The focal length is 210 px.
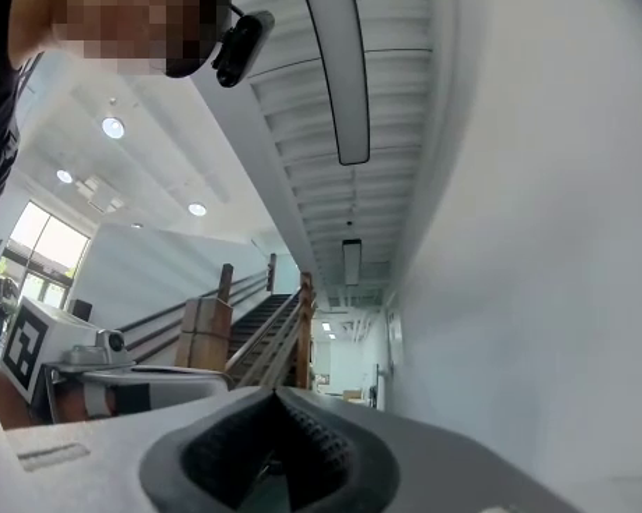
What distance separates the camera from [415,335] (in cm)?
224.2

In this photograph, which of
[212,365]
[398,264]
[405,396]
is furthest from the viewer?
[398,264]

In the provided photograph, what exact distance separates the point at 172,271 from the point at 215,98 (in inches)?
81.63

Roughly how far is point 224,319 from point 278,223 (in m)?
1.587

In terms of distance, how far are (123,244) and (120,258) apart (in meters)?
0.152

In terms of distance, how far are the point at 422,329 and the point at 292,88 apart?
91.82 inches

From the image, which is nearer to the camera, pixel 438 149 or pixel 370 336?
pixel 438 149

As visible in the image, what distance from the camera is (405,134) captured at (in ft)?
5.408

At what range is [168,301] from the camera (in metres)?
2.085

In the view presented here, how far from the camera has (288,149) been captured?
174.0 centimetres

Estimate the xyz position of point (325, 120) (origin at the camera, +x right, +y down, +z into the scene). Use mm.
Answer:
(72, -1047, 1532)

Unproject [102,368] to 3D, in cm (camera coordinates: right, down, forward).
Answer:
(-17.8, 9.1, 10.1)

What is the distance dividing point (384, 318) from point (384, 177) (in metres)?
2.991

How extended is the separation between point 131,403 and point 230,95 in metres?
1.599

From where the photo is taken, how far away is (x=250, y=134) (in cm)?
138.3

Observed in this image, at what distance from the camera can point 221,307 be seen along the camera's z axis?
2.626 ft

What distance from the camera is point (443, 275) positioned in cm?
156.5

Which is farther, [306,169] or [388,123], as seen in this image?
[306,169]

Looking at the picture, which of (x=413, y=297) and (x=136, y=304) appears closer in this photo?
(x=136, y=304)

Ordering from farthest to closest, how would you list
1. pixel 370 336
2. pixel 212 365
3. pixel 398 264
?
pixel 370 336 > pixel 398 264 > pixel 212 365

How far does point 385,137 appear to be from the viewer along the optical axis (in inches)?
65.92

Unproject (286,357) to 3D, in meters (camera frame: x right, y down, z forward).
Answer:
(-0.365, 1.168, 2.240)

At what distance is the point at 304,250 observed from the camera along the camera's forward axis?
2.799 m
